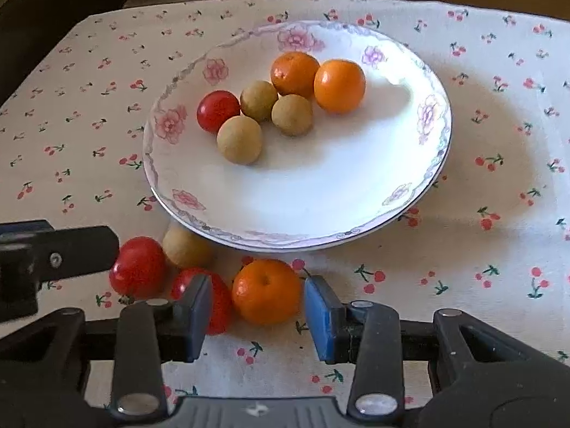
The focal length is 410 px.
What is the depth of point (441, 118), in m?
0.207
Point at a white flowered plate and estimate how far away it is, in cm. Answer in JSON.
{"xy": [320, 188], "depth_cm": 22.9}
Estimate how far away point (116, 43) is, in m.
0.378
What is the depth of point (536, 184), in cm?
20.3
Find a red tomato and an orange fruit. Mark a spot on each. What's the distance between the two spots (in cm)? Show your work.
Red tomato: pixel (218, 107), depth ≈ 24.9 cm
Orange fruit: pixel (266, 289), depth ≈ 18.4 cm
Gap in the image plane ≈ 10.1 cm
Depth gap = 24.9 - 18.4 = 6.5 cm
Straight-line distance = √(gap in the image plane² + depth gap²) = √(10.1² + 6.5²) = 12.0 cm
